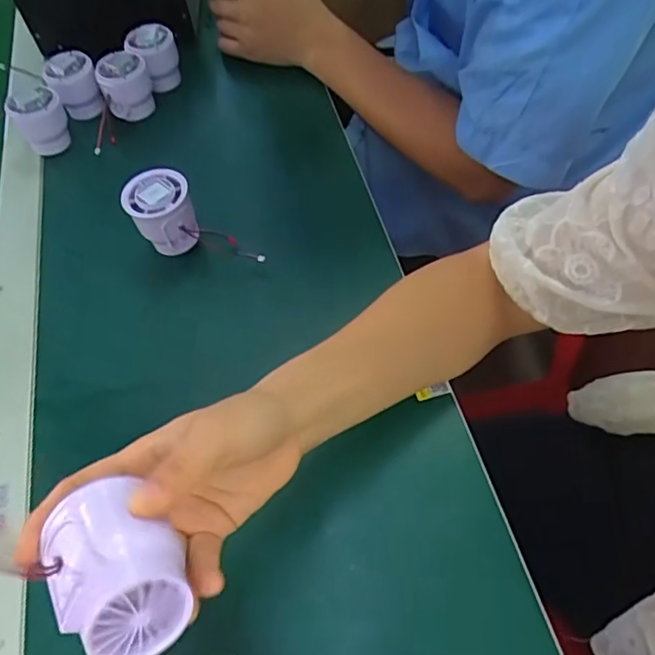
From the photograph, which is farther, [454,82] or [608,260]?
[454,82]

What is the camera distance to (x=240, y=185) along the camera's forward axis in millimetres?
649

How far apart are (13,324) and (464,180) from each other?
1.356 ft

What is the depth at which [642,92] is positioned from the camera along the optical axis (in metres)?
0.50

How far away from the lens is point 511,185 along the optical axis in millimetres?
498

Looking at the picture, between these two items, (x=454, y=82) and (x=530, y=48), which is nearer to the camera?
(x=530, y=48)

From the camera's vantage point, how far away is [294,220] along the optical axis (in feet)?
2.19

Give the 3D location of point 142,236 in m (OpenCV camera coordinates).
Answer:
(-0.158, -0.078, 0.489)

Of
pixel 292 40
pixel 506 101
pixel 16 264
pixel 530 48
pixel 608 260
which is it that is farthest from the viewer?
pixel 292 40

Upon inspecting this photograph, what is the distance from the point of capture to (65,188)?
0.55 m

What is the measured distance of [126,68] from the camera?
0.56m

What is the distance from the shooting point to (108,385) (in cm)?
46.0

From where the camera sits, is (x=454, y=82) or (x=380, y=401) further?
(x=454, y=82)

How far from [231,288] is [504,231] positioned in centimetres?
24.6

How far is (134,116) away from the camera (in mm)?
595

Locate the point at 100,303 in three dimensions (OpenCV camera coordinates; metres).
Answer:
(-0.189, -0.020, 0.476)

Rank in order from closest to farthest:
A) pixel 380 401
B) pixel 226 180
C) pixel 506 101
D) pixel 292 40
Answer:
1. pixel 380 401
2. pixel 506 101
3. pixel 292 40
4. pixel 226 180

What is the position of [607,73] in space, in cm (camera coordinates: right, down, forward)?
(20.3, -18.4, 41.4)

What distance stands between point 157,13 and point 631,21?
1.481 feet

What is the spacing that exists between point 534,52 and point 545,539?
0.40 metres

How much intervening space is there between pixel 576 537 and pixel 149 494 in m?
0.42

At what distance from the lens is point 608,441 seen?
0.50 m

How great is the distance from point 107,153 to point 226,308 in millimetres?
203
